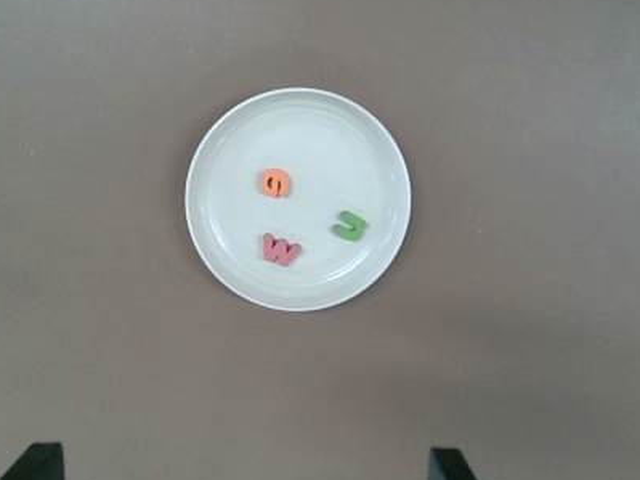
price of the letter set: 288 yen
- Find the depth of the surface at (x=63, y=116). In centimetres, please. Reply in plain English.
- It's about 54.7 centimetres away.
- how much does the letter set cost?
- 288 yen
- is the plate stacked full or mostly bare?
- mostly bare
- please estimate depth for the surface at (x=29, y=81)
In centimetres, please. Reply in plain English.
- Looks like 53.9 centimetres.
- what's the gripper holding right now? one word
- nothing
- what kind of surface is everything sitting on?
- a plain grey-brown flat surface
